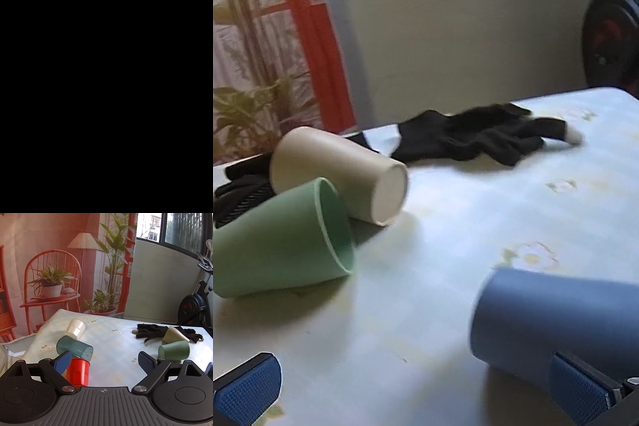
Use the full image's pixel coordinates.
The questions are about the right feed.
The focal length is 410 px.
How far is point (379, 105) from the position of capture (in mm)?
1425

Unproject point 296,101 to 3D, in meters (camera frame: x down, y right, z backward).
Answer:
(-0.303, -0.341, -1.046)

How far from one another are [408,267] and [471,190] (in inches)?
4.02

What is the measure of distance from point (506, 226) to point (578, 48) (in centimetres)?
129.2

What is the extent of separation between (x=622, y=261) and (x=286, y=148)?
0.938ft

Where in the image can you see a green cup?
(278, 251)

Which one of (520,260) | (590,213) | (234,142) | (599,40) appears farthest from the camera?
(599,40)

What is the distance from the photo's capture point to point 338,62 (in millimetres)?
1072

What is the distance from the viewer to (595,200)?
33.2 cm

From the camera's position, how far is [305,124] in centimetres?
109.0

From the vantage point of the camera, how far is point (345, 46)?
1252 millimetres

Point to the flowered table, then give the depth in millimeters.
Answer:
(629, 215), 313 millimeters

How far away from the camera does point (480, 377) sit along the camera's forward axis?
8.86 inches

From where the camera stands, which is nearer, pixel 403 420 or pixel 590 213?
pixel 403 420

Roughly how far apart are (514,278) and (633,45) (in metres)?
1.01

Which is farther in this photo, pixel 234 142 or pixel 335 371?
pixel 234 142

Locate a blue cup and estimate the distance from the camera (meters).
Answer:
(578, 331), 0.170 meters

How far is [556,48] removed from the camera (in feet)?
4.45

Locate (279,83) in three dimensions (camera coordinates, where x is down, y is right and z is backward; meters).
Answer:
(-0.342, -0.374, -0.997)

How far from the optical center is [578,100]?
494 millimetres

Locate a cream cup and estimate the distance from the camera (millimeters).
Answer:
[340,178], 322 millimeters
